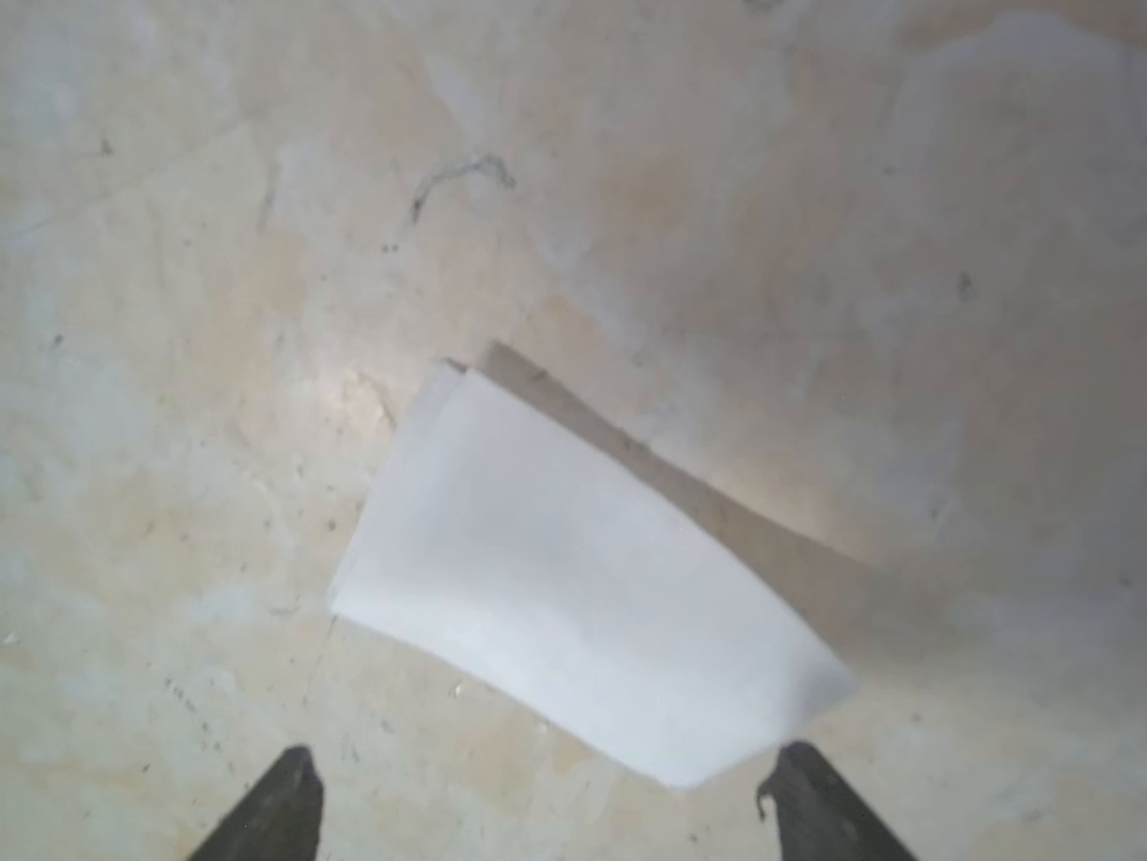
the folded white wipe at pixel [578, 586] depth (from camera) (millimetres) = 118
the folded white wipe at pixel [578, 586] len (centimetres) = 9
